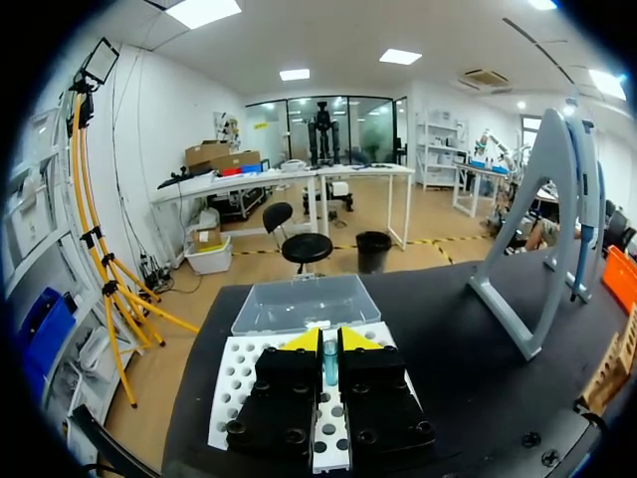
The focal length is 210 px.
Relative to the camera, the spot at [277, 253] sits at a depth of 2.0 m.
A string stretched from the spot at [277, 253] to the white tip rack at [240, 378] would measure 1.9 m.
Comparing how far the spot at [355, 107] and the spot at [247, 375] are from the camera, the nearer is the spot at [247, 375].
From the lens, the spot at [239, 257] is about 1.9 m away.
In this image, the depth of the white tip rack at [240, 378] is roughly 0.1 m.
The vector from the spot at [370, 270] to the spot at [167, 214] has a length of 2.2 m.
Between the spot at [218, 164] and the spot at [370, 270], the object deeper in the scene is the spot at [218, 164].
